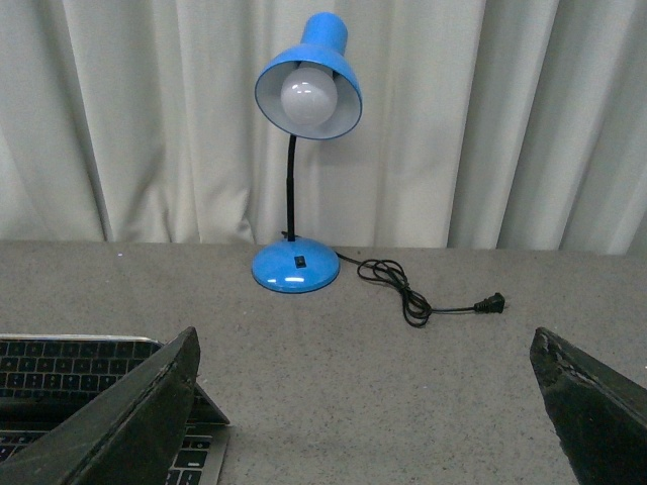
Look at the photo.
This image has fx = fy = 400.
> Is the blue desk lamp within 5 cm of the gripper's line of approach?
Yes.
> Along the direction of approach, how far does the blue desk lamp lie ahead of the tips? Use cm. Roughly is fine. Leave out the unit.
34
